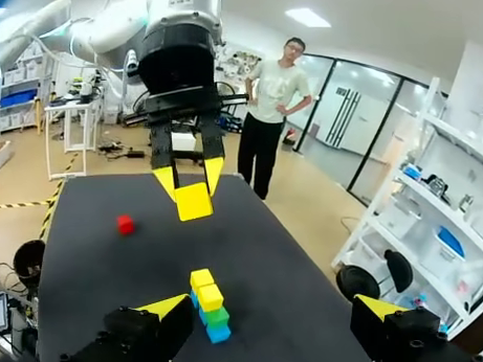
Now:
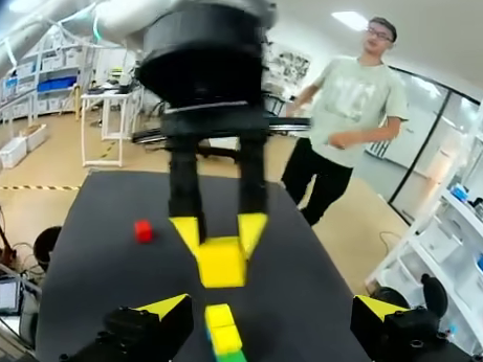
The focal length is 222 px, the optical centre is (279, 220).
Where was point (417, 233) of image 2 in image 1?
[376, 214]
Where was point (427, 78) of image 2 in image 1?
[380, 68]
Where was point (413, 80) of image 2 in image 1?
[365, 70]
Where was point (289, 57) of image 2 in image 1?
[243, 56]
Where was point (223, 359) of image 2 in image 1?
[209, 317]
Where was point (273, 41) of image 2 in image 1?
[228, 42]
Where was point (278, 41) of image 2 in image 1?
[232, 41]
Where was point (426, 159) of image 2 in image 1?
[382, 145]
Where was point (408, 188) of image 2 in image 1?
[365, 175]
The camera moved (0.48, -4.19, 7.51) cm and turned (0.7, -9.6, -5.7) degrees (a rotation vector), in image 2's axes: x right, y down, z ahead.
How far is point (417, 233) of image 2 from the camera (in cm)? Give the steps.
Match in image 1: (376, 214)
Lens distortion: too large to triangulate
Estimated depth ~ 134.7 cm
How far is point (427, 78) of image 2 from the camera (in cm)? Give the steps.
Match in image 1: (380, 68)
Lens distortion: too large to triangulate
Estimated depth ~ 225.7 cm
